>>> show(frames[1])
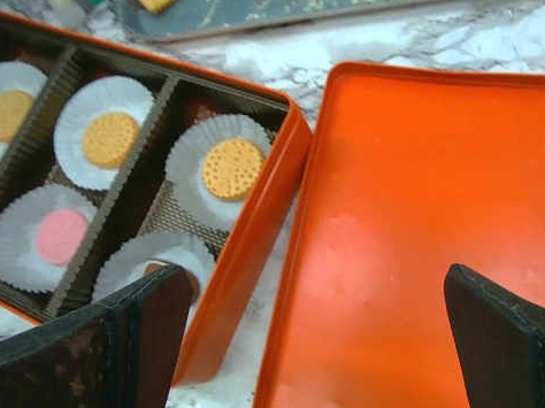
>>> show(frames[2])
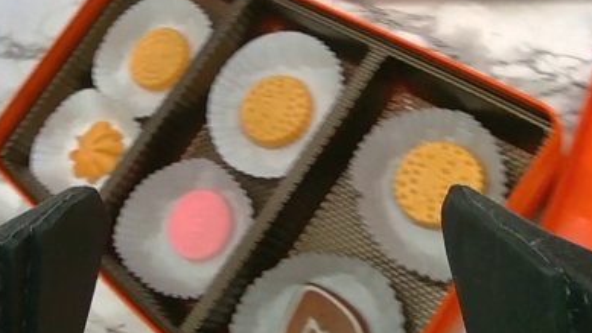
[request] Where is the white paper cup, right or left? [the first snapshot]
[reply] left
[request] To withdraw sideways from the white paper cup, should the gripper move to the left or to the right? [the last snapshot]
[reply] right
